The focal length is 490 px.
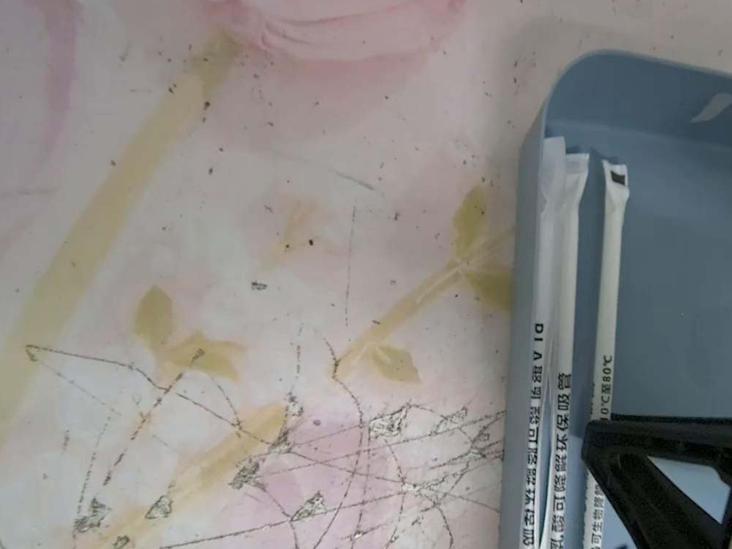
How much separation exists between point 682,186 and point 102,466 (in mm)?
241

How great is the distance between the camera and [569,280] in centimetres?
18.1

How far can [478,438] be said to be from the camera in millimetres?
184

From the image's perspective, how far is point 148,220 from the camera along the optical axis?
18.9 centimetres

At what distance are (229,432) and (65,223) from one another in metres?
0.082

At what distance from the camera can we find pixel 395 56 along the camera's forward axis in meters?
0.194

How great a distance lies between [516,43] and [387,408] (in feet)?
0.476

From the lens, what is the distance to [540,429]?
17.7 cm

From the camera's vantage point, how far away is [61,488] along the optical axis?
0.184 meters

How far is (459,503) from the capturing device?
18.2cm

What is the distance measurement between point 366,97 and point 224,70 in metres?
0.048

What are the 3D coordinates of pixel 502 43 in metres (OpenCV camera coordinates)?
(0.056, -0.086, 0.195)

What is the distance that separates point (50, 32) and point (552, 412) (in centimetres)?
21.0

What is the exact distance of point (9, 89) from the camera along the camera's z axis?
19.2cm

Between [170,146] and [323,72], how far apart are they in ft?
0.189

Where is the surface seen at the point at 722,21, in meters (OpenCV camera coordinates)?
(0.160, -0.108, 0.198)

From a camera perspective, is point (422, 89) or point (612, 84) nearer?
point (612, 84)

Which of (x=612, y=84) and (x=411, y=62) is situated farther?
(x=411, y=62)

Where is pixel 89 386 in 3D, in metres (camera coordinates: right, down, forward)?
(-0.088, 0.036, 0.186)

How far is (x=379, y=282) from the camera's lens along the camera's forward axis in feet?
0.618
